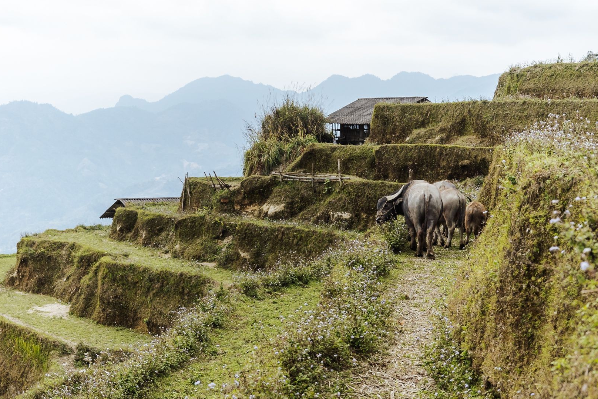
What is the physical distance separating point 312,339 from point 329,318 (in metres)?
0.94

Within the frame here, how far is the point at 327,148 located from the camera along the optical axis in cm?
2874

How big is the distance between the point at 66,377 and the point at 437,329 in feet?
37.2

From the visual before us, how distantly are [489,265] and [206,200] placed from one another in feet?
80.6

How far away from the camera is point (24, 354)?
2128 cm

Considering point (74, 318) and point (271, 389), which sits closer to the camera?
point (271, 389)

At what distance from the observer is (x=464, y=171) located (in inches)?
919

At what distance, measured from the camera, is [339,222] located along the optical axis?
2389cm

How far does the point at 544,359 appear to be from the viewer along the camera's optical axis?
16.8 ft

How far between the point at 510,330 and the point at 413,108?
25.0m

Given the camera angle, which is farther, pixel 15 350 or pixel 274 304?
pixel 15 350

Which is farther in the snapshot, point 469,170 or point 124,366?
point 469,170

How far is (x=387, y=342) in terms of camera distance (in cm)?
883

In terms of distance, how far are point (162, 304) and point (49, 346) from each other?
4.68 metres

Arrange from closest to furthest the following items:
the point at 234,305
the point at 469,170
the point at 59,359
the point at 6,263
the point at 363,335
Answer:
the point at 363,335 < the point at 234,305 < the point at 59,359 < the point at 469,170 < the point at 6,263

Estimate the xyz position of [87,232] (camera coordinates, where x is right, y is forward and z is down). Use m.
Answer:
(-15.74, 37.34, 2.48)

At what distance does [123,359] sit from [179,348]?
8.22 metres

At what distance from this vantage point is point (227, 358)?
10.9 m

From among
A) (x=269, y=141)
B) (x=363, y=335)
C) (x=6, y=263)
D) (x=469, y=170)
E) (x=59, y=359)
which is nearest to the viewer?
(x=363, y=335)

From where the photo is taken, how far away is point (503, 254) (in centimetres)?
651

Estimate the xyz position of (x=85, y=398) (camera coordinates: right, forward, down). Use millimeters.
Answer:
(-4023, 9479, 3741)

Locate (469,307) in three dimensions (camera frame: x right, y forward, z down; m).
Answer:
(2.61, 7.65, 1.65)

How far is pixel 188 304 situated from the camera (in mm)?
21833
